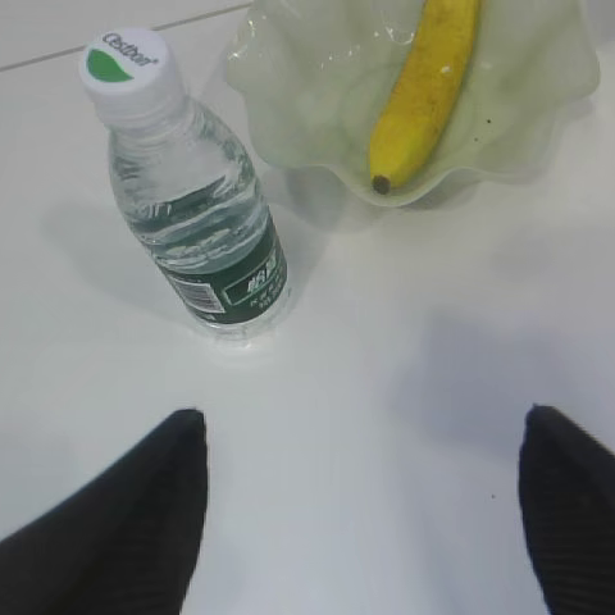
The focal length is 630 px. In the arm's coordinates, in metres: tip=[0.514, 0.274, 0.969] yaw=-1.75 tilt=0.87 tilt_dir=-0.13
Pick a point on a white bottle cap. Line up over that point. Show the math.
White bottle cap: pixel (128, 71)
Going straight down, the gripper lands at: (380, 559)
Offset right in the image ≈ -0.075 m
Offset up in the image ≈ 0.128 m
Image right, in the arm's axes = (cos(yaw), sin(yaw)) = (cos(-1.75), sin(-1.75)) = (-0.178, -0.984)
Image up, in the arm's axes = (-sin(yaw), cos(yaw)) = (0.984, -0.178)
Move = offset right × image right + offset up × image up = -0.075 × (-0.178, -0.984) + 0.128 × (0.984, -0.178) = (0.139, 0.051) m
New position = tip + move = (0.514, 0.274) + (0.139, 0.051) = (0.653, 0.325) m
Distance to move = √(0.139² + 0.051²) = 0.148 m
Lined up to begin with (within 0.02 m)? 0.148 ≥ 0.02, so no
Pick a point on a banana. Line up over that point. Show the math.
Banana: pixel (414, 121)
Going straight down, the gripper lands at: (380, 559)
Offset right in the image ≈ 0.024 m
Offset up in the image ≈ 0.231 m
Image right, in the arm's axes = (cos(yaw), sin(yaw)) = (cos(-1.75), sin(-1.75)) = (-0.178, -0.984)
Image up, in the arm's axes = (-sin(yaw), cos(yaw)) = (0.984, -0.178)
Move = offset right × image right + offset up × image up = 0.024 × (-0.178, -0.984) + 0.231 × (0.984, -0.178) = (0.223, -0.065) m
New position = tip + move = (0.514, 0.274) + (0.223, -0.065) = (0.737, 0.209) m
Distance to move = √(0.223² + (-0.065)²) = 0.232 m
Lined up to begin with (within 0.02 m)? 0.232 ≥ 0.02, so no
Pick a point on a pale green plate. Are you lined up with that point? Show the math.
Pale green plate: pixel (314, 64)
Going straight down, the gripper lands at: (380, 559)
Offset right in the image ≈ -0.039 m
Offset up in the image ≈ 0.307 m
Image right, in the arm's axes = (cos(yaw), sin(yaw)) = (cos(-1.75), sin(-1.75)) = (-0.178, -0.984)
Image up, in the arm's axes = (-sin(yaw), cos(yaw)) = (0.984, -0.178)
Move = offset right × image right + offset up × image up = -0.039 × (-0.178, -0.984) + 0.307 × (0.984, -0.178) = (0.309, -0.016) m
New position = tip + move = (0.514, 0.274) + (0.309, -0.016) = (0.823, 0.258) m
Distance to move = √(0.309² + (-0.016)²) = 0.309 m
Lined up (within 0.02 m)? 0.309 ≥ 0.02, so no
